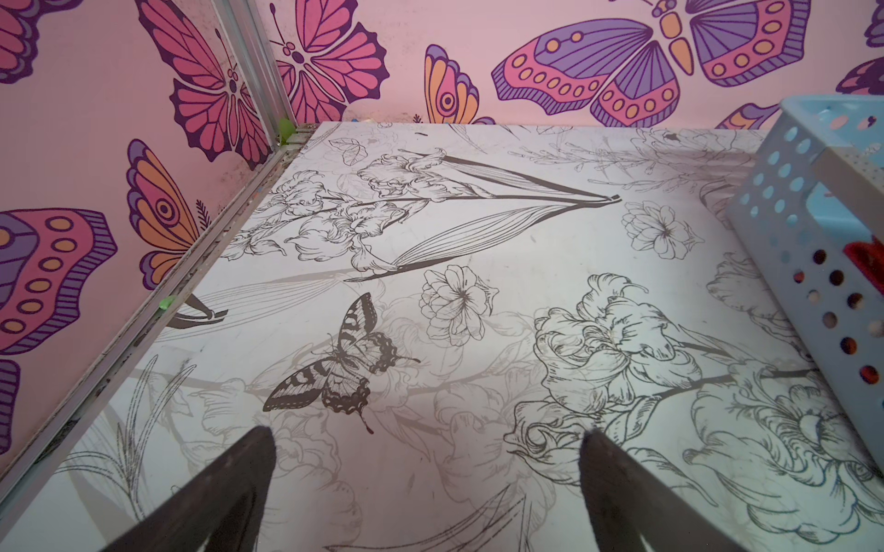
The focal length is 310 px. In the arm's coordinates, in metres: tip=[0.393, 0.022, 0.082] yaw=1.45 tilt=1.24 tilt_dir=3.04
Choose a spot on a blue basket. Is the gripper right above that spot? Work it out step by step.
Blue basket: at (781, 223)
Going straight down, the gripper lands at: (435, 494)
Offset right in the image: about 0.223 m
Offset up in the image: about 0.125 m
Image right, in the arm's axes = (cos(yaw), sin(yaw)) = (cos(1.45), sin(1.45)) = (0.121, 0.993)
Image up, in the arm's axes = (-sin(yaw), cos(yaw)) = (-0.993, 0.121)
Move = offset right * image right + offset up * image up = 0.223 * (0.121, 0.993) + 0.125 * (-0.993, 0.121) = (-0.097, 0.237) m
Target = tip + move = (0.393, 0.022) + (-0.097, 0.237) = (0.296, 0.259) m
Length of the move = sqrt((-0.097)^2 + 0.237^2) = 0.256 m
Lined up (within 0.02 m)? 0.256 >= 0.02, so no
